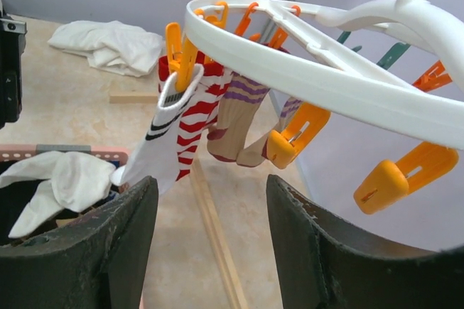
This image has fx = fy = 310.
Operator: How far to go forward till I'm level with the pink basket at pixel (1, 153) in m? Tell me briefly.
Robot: 0.202 metres or so.
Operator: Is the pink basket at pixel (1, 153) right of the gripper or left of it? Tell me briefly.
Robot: Left, I think.
